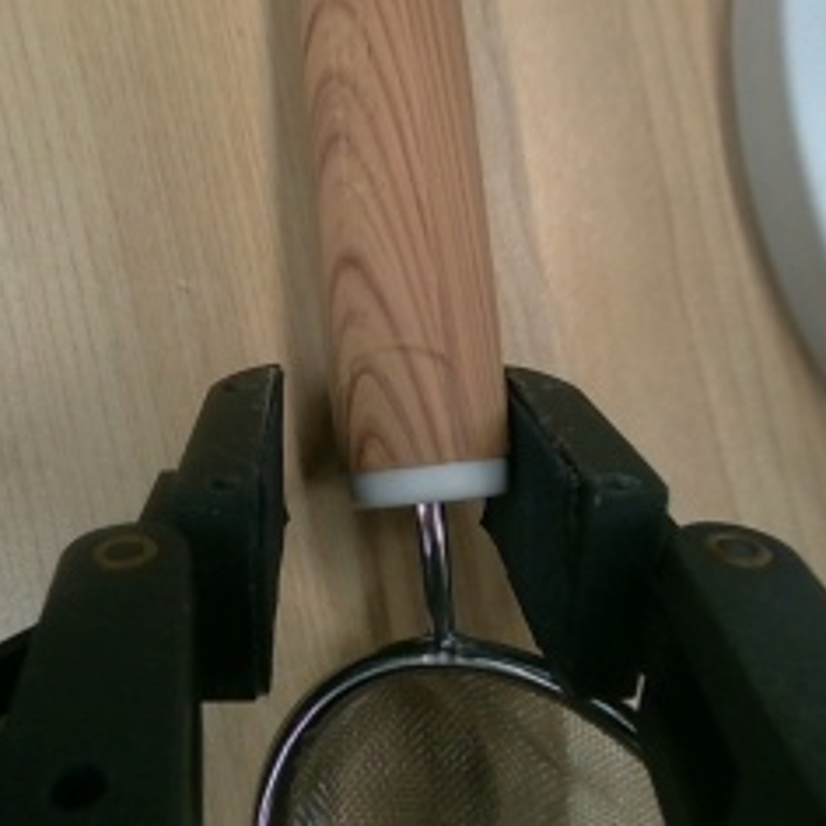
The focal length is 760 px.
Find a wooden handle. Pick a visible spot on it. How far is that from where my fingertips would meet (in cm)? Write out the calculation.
Where the fingertips would meet: pixel (404, 450), depth ~ 11.2 cm
Wooden handle: pixel (400, 201), depth ~ 8.2 cm
Ahead = object depth - fingertip depth = 8.2 - 11.2 = -3.0 cm
Right of the fingertips ~ -0.3 cm
Down from the fingertips ~ -2.8 cm
Total distance = sqrt(ahead**2 + right**2 + down**2) = sqrt((-3.0)**2 + (-0.3)**2 + (-2.8)**2) = 4.1 cm
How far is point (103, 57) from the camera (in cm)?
11.3
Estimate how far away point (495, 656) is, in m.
0.089
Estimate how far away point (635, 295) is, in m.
0.114
